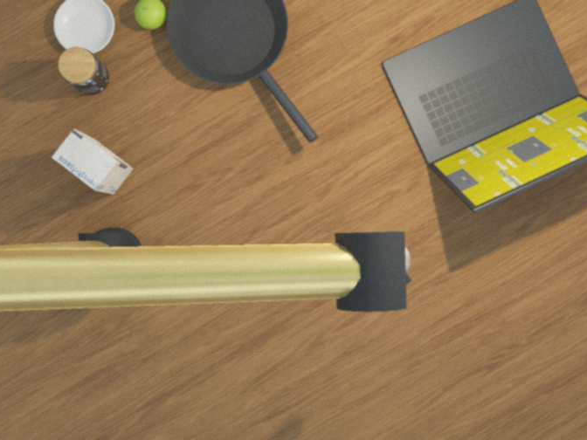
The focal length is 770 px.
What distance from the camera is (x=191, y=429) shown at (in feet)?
5.05

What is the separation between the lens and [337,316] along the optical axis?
5.090ft

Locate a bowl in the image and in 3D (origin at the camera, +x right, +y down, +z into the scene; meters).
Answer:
(84, 24), at (-0.422, -0.393, 1.539)

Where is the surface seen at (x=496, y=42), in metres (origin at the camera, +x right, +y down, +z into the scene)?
(0.412, -0.360, 1.554)

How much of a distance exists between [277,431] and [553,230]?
69.5 centimetres

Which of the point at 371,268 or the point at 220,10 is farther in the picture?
the point at 220,10

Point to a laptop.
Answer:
[500,106]

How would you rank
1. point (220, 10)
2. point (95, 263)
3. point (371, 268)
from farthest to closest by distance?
1. point (220, 10)
2. point (371, 268)
3. point (95, 263)

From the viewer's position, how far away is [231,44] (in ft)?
5.08

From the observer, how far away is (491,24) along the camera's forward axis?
1554mm

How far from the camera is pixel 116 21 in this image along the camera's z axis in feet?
5.07

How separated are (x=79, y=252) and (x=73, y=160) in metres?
0.56

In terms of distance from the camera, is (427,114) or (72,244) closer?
(72,244)

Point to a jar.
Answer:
(83, 71)

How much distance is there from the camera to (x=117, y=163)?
4.574 feet

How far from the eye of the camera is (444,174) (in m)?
1.50

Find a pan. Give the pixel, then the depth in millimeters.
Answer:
(233, 44), 1547 millimeters

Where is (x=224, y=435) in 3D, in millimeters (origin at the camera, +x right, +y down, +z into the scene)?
(-138, 434, 1543)

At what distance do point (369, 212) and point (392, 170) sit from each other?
98mm

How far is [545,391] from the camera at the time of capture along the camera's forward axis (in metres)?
1.56

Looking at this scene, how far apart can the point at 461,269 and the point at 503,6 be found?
54.1cm
